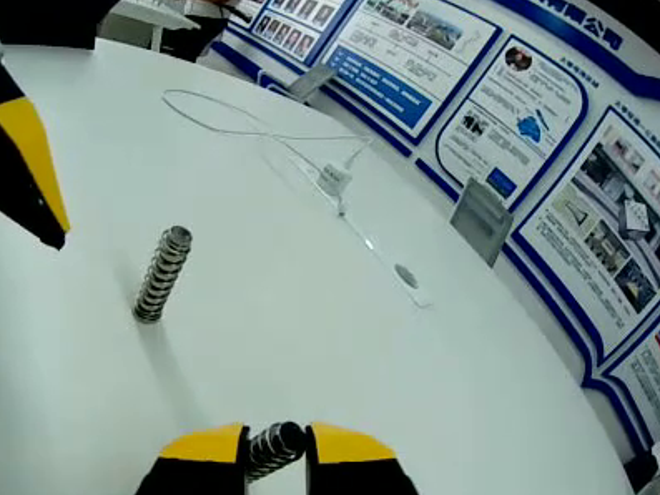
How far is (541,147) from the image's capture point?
1.761 metres

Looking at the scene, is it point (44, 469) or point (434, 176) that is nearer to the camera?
point (44, 469)

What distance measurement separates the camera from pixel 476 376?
0.365 m

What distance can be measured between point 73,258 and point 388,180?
805mm

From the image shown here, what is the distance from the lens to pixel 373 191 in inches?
26.74

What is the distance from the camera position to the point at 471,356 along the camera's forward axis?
39.8 cm

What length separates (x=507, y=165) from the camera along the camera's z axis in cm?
190.3

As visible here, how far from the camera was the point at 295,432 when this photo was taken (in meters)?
0.104

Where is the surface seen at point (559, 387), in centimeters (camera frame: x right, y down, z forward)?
(50.4, 28.6, 58.6)

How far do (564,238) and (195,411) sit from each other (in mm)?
2125

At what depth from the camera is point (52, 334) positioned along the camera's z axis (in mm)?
121

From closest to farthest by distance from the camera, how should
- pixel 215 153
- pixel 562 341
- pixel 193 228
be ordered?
pixel 193 228 < pixel 215 153 < pixel 562 341

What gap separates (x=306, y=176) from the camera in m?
0.503

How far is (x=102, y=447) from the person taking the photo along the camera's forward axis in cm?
10.2

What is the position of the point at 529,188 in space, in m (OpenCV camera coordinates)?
(1.202, -0.355, 1.828)

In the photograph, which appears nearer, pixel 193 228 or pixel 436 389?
pixel 193 228

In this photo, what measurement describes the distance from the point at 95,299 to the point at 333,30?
123.14 inches

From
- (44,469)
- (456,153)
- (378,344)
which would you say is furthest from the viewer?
(456,153)

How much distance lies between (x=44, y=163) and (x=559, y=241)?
218.1 centimetres

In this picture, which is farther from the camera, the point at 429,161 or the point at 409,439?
the point at 429,161

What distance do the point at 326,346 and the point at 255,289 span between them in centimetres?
6.6

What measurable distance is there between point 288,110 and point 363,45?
6.859ft

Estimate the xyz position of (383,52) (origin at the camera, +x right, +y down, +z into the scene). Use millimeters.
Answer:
(451, -1484, 2361)
